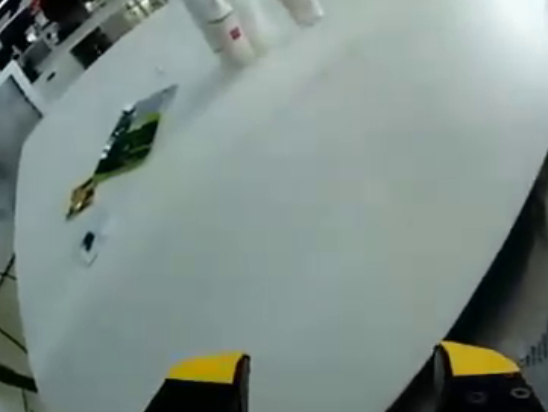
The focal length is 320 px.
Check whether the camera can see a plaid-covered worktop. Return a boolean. False
